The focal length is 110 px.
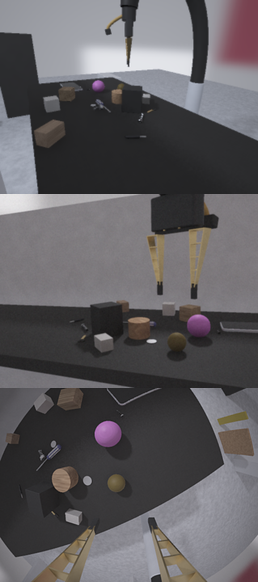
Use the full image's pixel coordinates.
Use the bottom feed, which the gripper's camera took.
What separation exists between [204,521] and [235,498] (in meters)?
0.730

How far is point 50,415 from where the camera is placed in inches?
8.38

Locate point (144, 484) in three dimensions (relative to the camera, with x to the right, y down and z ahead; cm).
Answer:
(3.8, -0.1, 26.8)

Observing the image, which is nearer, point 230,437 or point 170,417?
point 170,417

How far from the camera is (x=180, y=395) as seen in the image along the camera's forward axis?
20.0cm

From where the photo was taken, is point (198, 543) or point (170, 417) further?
point (198, 543)

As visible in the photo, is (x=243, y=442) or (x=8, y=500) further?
(x=243, y=442)

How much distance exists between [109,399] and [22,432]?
12.89 inches

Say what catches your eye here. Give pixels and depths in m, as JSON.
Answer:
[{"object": "coin", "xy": [87, 480], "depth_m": 0.264}, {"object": "screwdriver", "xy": [52, 454], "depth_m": 0.231}, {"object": "block", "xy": [73, 516], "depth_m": 0.265}, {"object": "key", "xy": [55, 515], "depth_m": 0.294}, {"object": "ball", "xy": [116, 483], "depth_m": 0.226}, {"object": "cylinder", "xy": [65, 478], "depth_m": 0.220}]

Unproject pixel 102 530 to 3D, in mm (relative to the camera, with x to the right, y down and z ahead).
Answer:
(-82, 141, 308)

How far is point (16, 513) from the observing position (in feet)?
1.014

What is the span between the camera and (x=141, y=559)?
145.1 cm

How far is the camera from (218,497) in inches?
45.93

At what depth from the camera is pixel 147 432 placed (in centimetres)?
23.4

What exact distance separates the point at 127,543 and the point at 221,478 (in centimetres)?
156.1

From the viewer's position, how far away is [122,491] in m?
0.273

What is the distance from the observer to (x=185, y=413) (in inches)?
8.48

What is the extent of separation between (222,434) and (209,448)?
3.954 ft
